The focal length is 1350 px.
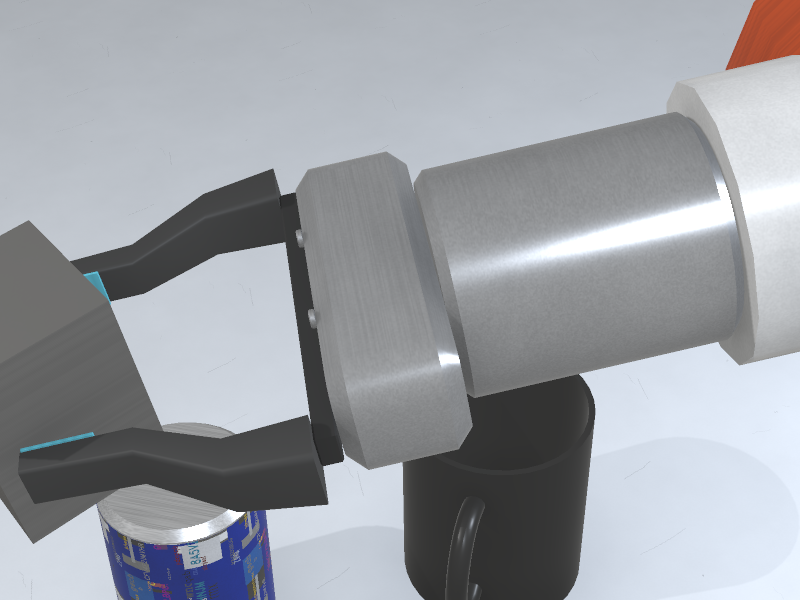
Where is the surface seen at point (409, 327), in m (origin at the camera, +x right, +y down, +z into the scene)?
(0.002, 0.007, 0.333)

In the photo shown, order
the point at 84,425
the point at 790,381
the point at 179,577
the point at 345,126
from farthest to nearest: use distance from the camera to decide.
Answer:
1. the point at 345,126
2. the point at 790,381
3. the point at 179,577
4. the point at 84,425

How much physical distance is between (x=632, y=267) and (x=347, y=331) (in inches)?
2.88

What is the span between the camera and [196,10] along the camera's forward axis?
1195mm

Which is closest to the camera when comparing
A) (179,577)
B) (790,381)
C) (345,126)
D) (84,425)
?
(84,425)

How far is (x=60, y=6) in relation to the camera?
1.205 m

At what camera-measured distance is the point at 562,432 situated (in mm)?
684

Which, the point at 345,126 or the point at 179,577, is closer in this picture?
the point at 179,577

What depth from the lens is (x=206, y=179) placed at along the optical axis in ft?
3.233

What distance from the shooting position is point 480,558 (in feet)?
2.102

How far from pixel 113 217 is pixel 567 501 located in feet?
1.473

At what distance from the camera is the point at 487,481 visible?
0.607 meters

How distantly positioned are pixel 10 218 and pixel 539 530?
49.3 cm

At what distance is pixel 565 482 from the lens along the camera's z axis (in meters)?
0.622

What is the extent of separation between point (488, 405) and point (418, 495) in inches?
3.04

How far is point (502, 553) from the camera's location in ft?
2.090

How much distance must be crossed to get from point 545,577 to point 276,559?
14.4 centimetres

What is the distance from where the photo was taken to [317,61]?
3.675 feet

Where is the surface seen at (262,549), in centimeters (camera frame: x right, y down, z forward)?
(-6.3, 11.4, 62.0)

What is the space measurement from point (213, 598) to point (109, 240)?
38.5 centimetres

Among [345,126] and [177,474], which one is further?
[345,126]

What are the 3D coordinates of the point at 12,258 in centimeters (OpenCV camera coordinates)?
(-10.4, -1.1, 36.3)
